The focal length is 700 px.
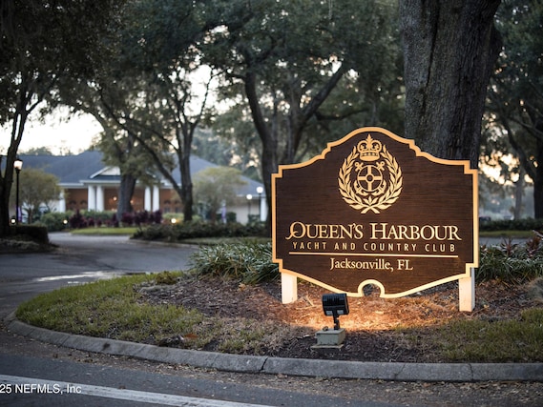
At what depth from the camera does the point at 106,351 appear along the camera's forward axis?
27.6 feet

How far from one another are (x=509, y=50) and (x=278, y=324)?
25.2 m

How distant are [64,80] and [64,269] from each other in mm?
11788

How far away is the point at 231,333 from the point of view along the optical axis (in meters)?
8.35

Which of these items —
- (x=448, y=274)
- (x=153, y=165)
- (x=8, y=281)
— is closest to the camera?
(x=448, y=274)

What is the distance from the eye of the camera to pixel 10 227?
27.0 m

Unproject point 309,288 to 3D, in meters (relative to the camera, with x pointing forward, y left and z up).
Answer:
(10.43, -0.57, -1.26)

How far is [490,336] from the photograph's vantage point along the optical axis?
24.3 ft

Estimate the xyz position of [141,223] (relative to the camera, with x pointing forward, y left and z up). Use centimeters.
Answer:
(5059, 928, -143)

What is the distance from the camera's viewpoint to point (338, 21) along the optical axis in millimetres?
25840

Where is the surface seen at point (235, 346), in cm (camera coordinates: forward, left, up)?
(788, 40, -160)

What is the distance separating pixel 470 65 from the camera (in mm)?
10330

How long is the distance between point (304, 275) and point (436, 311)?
5.83ft

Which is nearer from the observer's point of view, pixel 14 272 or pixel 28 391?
pixel 28 391

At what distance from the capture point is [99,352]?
27.7 ft

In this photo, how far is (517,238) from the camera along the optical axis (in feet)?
106

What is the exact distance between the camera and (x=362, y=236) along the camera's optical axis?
9147 millimetres

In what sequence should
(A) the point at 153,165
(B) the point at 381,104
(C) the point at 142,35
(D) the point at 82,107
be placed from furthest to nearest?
(A) the point at 153,165
(B) the point at 381,104
(D) the point at 82,107
(C) the point at 142,35

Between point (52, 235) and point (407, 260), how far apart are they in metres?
39.0

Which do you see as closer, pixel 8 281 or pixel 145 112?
pixel 8 281

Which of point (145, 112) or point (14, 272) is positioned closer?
point (14, 272)

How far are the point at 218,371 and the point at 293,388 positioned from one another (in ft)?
3.55

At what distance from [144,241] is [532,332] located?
91.4 feet
